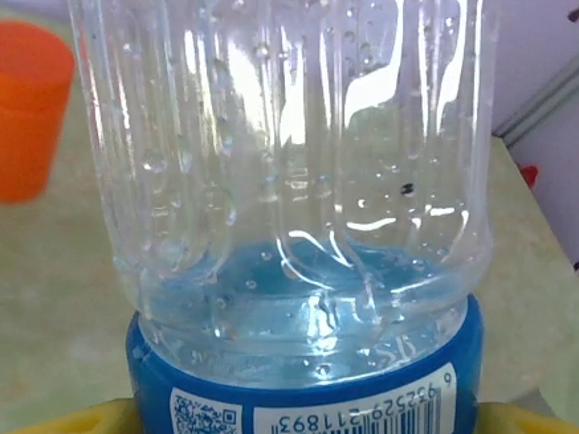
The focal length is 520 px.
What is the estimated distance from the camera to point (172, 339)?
0.075 metres

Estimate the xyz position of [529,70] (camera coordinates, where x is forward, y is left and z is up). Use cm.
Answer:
(73.2, -34.0, 20.7)

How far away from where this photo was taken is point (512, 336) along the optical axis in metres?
0.538

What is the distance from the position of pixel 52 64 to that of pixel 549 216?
0.727 meters

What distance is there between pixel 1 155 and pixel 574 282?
26.07 inches

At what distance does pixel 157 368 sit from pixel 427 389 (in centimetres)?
3.8

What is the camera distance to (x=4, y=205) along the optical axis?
1.138ft

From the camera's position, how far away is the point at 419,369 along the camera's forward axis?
7.0 cm

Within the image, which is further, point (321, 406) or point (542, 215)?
point (542, 215)

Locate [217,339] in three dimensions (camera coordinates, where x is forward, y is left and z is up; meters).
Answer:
(0.071, 0.010, -0.017)

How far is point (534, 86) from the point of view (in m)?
0.768

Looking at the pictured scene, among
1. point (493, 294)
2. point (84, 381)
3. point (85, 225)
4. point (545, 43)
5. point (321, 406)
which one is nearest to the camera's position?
point (321, 406)

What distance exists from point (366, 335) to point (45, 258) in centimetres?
31.9

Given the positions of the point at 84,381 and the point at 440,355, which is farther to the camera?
the point at 84,381

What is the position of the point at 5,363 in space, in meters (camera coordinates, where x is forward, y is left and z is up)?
(0.294, 0.160, -0.083)

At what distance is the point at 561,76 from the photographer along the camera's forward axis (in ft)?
2.472

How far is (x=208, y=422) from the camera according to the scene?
69 mm

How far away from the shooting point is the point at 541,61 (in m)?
0.723

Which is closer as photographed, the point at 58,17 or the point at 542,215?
the point at 58,17

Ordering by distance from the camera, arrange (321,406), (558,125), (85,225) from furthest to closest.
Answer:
(558,125)
(85,225)
(321,406)

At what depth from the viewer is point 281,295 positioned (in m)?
0.072
